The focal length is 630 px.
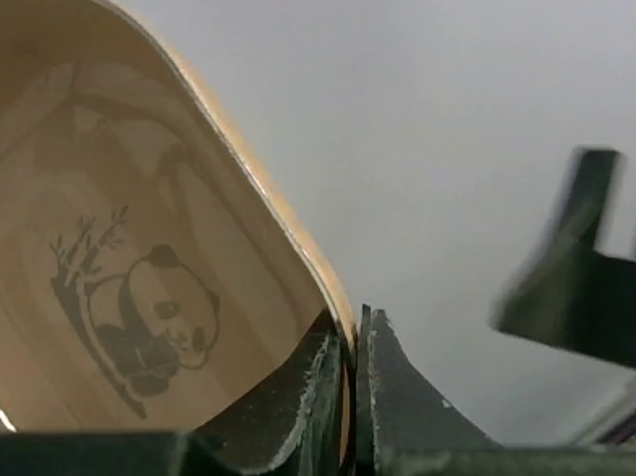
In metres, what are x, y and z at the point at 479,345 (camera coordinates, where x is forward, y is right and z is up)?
(0.691, 0.182, -0.121)

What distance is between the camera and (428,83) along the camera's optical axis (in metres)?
0.607

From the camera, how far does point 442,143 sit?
0.624m

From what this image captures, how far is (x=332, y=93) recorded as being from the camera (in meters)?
0.628

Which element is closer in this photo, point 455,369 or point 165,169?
point 165,169

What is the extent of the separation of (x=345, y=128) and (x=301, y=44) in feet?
0.297

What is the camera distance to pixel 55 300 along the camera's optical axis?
0.643 feet

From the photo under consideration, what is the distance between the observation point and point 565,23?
1.853ft

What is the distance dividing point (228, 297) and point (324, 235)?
0.507 meters

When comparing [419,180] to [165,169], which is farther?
[419,180]

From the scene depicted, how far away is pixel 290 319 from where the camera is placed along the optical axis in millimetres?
163

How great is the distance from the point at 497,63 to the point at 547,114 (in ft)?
0.227

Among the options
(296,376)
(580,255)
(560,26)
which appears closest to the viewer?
(296,376)

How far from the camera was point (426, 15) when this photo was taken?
58.7cm

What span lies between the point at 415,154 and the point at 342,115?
8.2 centimetres

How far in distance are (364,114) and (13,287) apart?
0.471 metres

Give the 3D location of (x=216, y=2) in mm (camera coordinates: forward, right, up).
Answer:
(619, -96, 225)

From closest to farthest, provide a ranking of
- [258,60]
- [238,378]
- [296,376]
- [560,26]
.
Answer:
[296,376] < [238,378] < [560,26] < [258,60]

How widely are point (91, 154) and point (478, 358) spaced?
0.592 metres

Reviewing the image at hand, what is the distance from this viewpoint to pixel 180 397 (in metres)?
0.181

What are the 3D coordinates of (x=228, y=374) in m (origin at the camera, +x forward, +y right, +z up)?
(0.175, -0.024, -0.037)

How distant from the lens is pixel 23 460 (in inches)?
1.44

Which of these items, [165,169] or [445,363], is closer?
[165,169]
